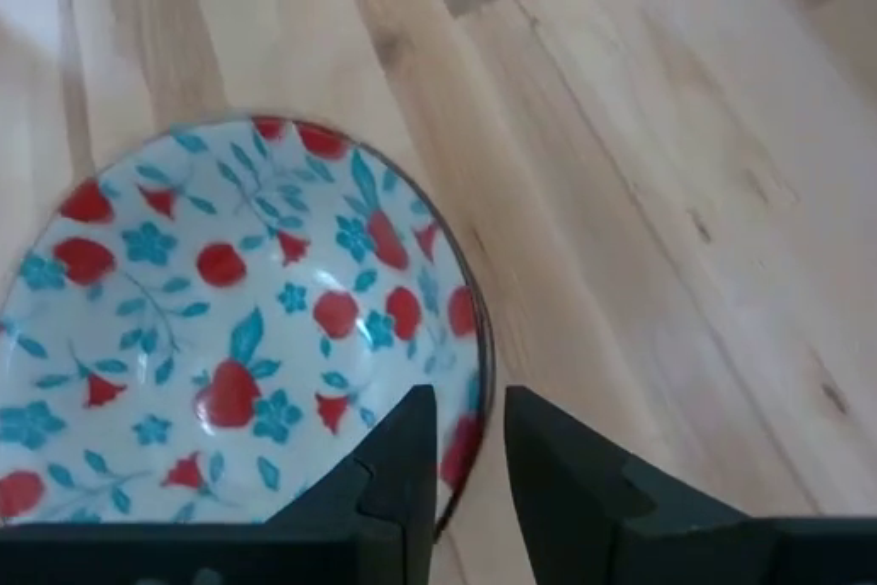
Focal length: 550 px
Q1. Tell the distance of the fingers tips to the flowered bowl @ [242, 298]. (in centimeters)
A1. About 8.9 cm

